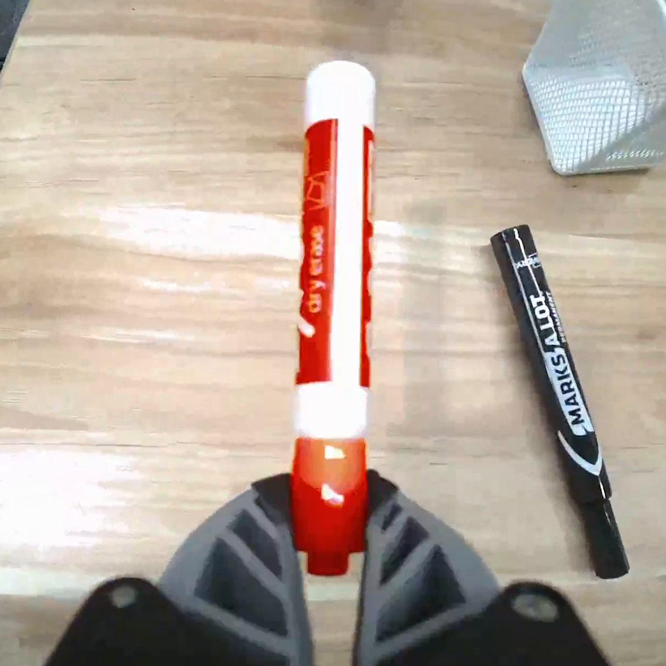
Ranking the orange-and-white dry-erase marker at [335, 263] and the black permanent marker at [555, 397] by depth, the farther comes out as the black permanent marker.
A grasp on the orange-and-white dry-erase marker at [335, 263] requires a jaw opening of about 0.015 metres.
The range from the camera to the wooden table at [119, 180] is 0.240 metres.
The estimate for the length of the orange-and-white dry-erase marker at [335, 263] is 0.117 metres.
